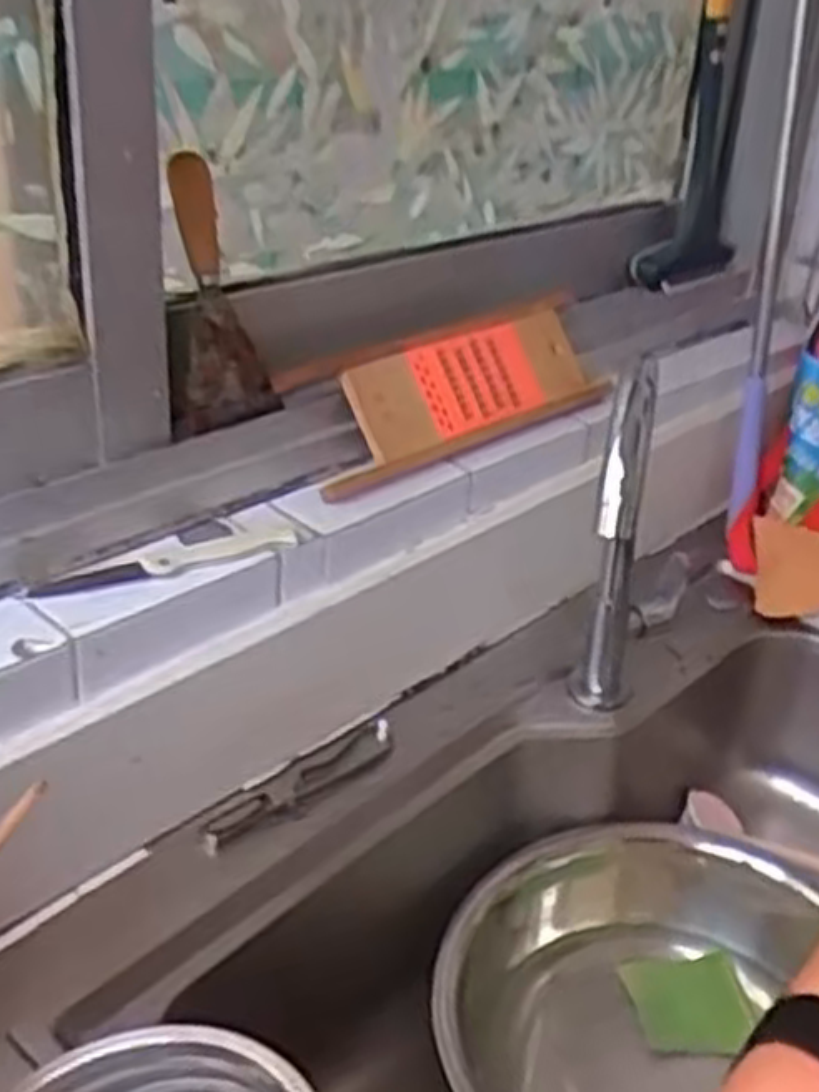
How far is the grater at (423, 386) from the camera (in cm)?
95.0
